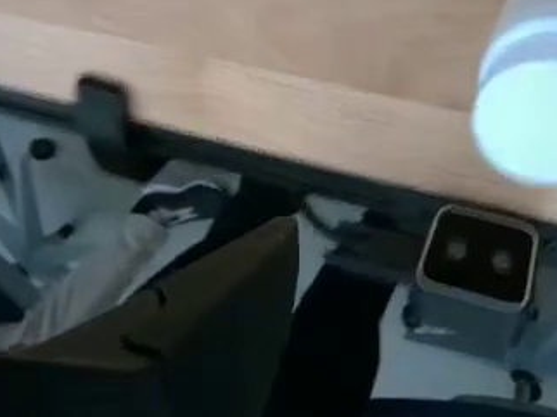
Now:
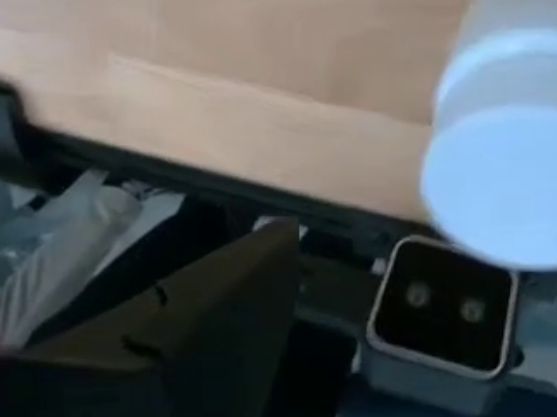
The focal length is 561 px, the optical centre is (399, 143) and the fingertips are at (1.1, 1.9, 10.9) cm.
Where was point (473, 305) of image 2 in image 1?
[502, 256]
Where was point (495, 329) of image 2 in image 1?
[521, 273]
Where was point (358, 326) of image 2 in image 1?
[408, 272]
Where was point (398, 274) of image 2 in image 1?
[440, 232]
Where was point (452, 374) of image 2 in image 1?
[486, 309]
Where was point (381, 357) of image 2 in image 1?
[428, 296]
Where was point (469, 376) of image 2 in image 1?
[501, 309]
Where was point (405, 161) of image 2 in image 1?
[449, 143]
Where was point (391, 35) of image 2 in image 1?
[440, 40]
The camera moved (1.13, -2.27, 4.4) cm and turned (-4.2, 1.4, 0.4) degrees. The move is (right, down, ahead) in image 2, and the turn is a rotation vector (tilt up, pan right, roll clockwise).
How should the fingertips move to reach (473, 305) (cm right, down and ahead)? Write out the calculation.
In image 1: (502, 256)
Lens distortion: small
Without the rotation = (502, 256) rotated by (4.2, -1.4, -0.4) degrees = (487, 213)
Parallax in y = 213 − 305 = -92 px
Pixels from centre = 213 − 143 = 70 px
Depth = (focal length × move down − pixels from centre × move ahead) / parallax = (561 × (-2.27) − 70 × 4.4) / (-92) = (-1273.47 − 308) / (-92) = -1581.47 / (-92) = 17.2 cm
Right of the camera = (x − centre x) × depth / focal length = (473 − 399) × 17.2 / 561 = 2.3 cm
Down from the camera = (y − centre y) × depth / focal length = (305 − 143) × 17.2 / 561 = 5.0 cm
Offset = (right, down, depth) − fingertips = (2.3, 5.0, 17.2) − (1.1, 1.9, 10.9) = (1.2, 3.1, 6.3) cm
Between the fingers? no
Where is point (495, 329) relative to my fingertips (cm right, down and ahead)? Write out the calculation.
In image 1: (521, 273)
Lens distortion: small
Without the rotation = (521, 273) rotated by (4.2, -1.4, -0.4) degrees = (506, 229)
Parallax in y = 229 − 329 = -100 px
Pixels from centre = 229 − 143 = 86 px
Depth = (focal length × move down − pixels from centre × move ahead) / parallax = (561 × (-2.27) − 86 × 4.4) / (-100) = (-1273.47 − 378.4) / (-100) = -1651.87 / (-100) = 16.5 cm
Right of the camera = (x − centre x) × depth / focal length = (495 − 399) × 16.5 / 561 = 2.8 cm
Down from the camera = (y − centre y) × depth / focal length = (329 − 143) × 16.5 / 561 = 5.5 cm
Offset = (right, down, depth) − fingertips = (2.8, 5.5, 16.5) − (1.1, 1.9, 10.9) = (1.7, 3.6, 5.6) cm
Between the fingers? no
